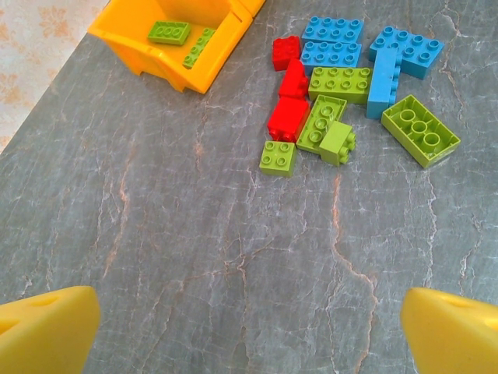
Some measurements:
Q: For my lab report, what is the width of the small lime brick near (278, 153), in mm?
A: Maybe 33 mm.
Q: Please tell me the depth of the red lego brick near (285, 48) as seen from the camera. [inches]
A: Somewhere near 14.1 in.
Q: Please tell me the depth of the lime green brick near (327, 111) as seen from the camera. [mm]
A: Close to 330 mm.
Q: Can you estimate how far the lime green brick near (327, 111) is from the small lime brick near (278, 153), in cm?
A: roughly 7.4 cm
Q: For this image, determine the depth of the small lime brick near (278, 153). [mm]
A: Approximately 317 mm.
